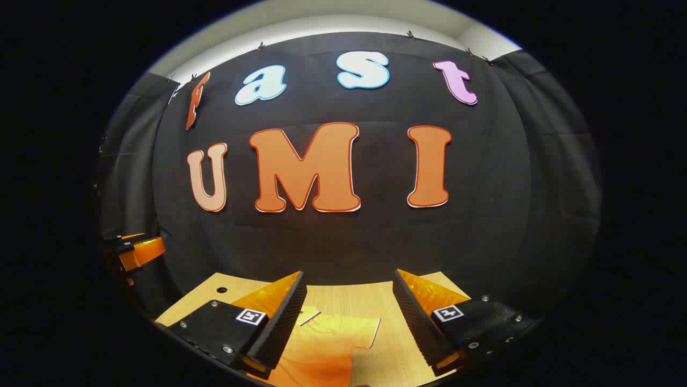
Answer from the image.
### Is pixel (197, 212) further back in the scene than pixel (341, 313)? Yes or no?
Yes.

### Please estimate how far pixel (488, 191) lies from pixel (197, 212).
Approximately 124.9 cm.

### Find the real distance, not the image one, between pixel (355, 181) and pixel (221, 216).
Approximately 55.3 cm.

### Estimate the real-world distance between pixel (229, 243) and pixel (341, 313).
Approximately 54.2 cm.

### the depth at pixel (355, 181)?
Approximately 52.7 cm.

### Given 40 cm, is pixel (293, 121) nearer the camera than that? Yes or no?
No.

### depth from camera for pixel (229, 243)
Approximately 59.1 cm.

